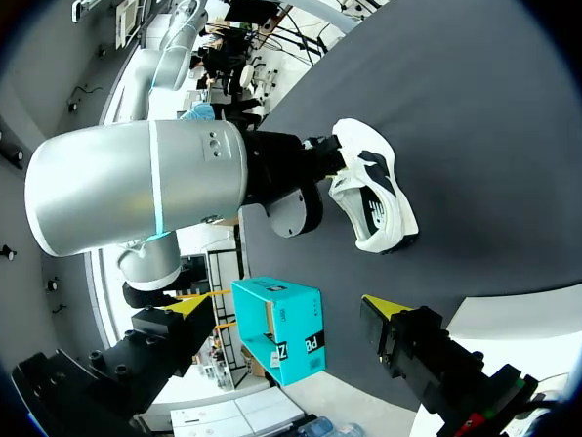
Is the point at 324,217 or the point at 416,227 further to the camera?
the point at 324,217

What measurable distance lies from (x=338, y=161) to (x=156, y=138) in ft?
0.679

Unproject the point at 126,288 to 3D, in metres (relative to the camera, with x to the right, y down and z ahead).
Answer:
(-1.707, 0.727, 1.545)

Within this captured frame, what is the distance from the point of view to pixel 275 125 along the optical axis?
754 millimetres

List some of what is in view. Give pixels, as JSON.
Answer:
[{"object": "sneaker", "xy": [372, 192]}]

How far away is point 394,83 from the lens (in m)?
0.320

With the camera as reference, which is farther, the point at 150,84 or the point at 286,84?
the point at 286,84

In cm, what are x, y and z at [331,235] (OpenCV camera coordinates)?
(10.4, 4.2, 52.1)

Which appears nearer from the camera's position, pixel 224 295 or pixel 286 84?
pixel 286 84

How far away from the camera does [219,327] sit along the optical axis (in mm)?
2401

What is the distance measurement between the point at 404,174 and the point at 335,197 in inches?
5.63

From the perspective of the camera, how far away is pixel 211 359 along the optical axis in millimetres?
2536

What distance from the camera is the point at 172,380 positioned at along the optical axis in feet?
7.472

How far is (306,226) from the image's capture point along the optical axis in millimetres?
216

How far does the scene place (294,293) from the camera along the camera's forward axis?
1.803 ft

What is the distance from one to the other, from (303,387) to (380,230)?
9.210 ft

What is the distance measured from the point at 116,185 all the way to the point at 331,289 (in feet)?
1.722

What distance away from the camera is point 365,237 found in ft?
1.153
